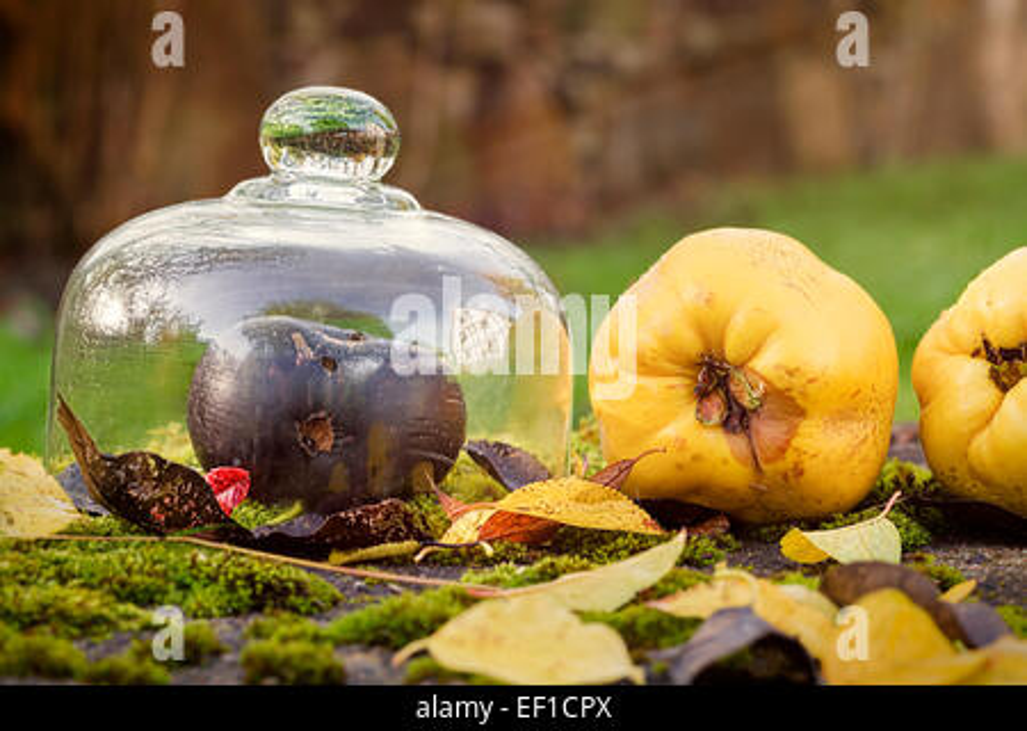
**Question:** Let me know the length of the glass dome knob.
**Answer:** It's 44 mm long.

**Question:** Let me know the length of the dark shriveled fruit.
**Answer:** It's 81 mm long.

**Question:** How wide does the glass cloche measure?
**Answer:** 157 mm

